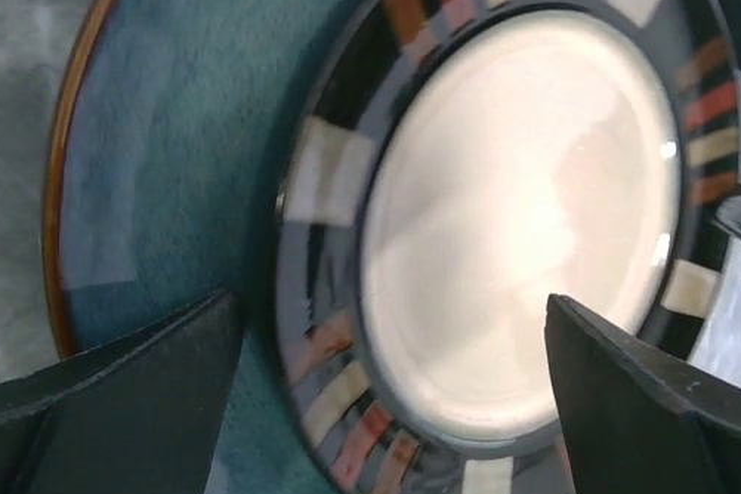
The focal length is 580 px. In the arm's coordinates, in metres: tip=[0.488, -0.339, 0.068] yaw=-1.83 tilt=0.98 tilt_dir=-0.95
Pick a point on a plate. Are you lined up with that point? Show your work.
Plate: at (518, 136)
Spot straight below the gripper: (346, 288)
Gap right in the image ≈ 0.073 m
Gap up in the image ≈ 0.042 m
Image right, in the arm's axes = (cos(yaw), sin(yaw)) = (cos(-1.83), sin(-1.83)) = (-0.256, -0.967)
Image up, in the arm's axes = (-sin(yaw), cos(yaw)) = (0.967, -0.256)
Move = gap right × image right + gap up × image up = 0.073 × (-0.256, -0.967) + 0.042 × (0.967, -0.256) = (0.022, -0.081) m
New position = tip + move = (0.488, -0.339) + (0.022, -0.081) = (0.510, -0.420) m
Length of the move = √(0.022² + (-0.081)²) = 0.084 m
Lined up (within 0.02 m)? 0.084 ≥ 0.02, so no
